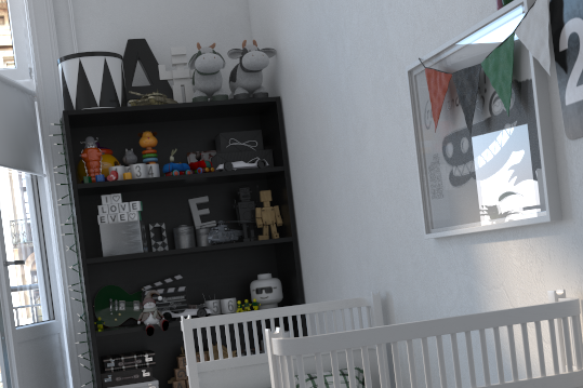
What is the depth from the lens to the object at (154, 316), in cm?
396.7
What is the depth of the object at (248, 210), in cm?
428.5
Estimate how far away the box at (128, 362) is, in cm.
412.6
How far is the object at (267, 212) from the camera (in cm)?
424.7
